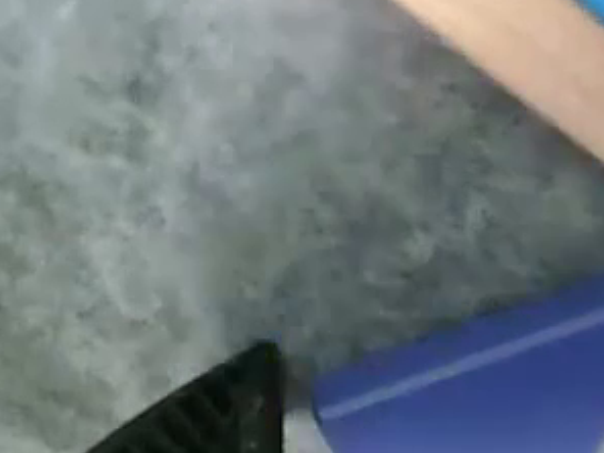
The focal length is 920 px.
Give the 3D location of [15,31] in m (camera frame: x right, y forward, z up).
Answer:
(-0.033, 0.106, 0.022)

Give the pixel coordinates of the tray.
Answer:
[576,72]

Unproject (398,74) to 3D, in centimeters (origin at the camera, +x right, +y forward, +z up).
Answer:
(1.1, 10.6, 1.7)

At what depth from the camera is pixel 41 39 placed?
0.107 meters

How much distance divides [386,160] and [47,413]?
0.060m

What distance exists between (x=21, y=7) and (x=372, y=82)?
0.040 meters

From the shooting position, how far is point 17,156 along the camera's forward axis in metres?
0.113

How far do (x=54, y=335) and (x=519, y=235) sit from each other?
0.062m

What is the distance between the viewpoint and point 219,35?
10.5 cm

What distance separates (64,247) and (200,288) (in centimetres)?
1.8

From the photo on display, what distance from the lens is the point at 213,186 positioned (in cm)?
11.4

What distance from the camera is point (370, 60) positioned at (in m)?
0.105

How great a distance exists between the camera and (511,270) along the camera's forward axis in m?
0.116

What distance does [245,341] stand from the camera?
124 mm

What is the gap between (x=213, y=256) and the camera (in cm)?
11.8
